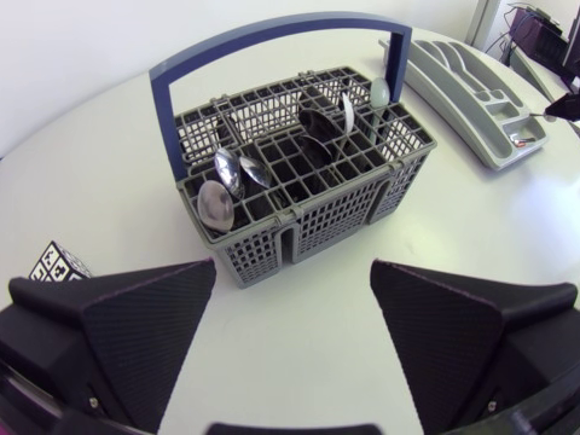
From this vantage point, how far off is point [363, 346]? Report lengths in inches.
about 9.7in
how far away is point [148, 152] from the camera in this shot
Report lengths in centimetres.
about 36.8cm
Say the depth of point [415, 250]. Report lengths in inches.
about 11.7in
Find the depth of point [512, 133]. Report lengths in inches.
about 16.0in
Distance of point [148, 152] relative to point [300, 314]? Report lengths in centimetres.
about 31.5cm
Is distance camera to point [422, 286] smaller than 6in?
yes
